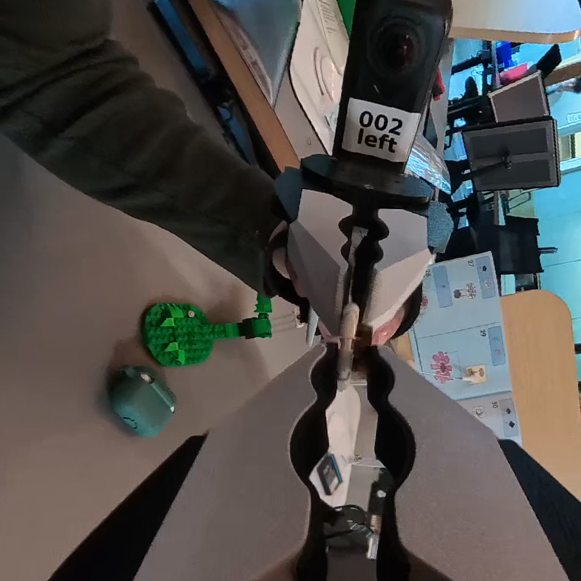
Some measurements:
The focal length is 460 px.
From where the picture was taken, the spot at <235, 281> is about 23.6 inches away.
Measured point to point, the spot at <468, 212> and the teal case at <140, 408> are 116.2 inches apart.
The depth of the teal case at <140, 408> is 16.0 inches.
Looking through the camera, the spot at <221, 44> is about 22.4 inches away.
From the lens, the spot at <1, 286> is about 14.5 inches away.
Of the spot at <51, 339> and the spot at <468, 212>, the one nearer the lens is the spot at <51, 339>.
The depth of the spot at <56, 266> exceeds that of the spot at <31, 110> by 2.3 inches.
